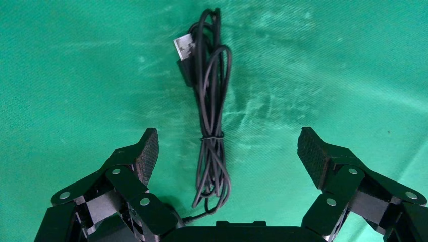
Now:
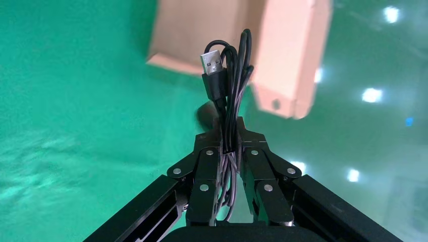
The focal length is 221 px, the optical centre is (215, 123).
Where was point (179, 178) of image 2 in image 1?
on the gripper
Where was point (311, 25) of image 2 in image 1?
out of view
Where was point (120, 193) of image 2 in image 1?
[358, 145]
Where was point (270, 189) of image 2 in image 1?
on the gripper
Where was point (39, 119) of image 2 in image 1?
out of view
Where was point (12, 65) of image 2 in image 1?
out of view
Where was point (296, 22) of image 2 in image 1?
out of view
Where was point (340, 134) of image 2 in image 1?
out of view
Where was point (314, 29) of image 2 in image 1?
out of view
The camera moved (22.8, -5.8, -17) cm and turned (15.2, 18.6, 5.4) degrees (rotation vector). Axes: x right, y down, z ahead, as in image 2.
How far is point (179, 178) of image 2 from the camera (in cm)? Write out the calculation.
In image 1: it moves with the camera, so can't triangulate
Estimated depth: about 9.7 cm
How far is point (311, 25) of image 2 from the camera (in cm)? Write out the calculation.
In image 1: out of view, so can't triangulate
Estimated depth: about 51.8 cm
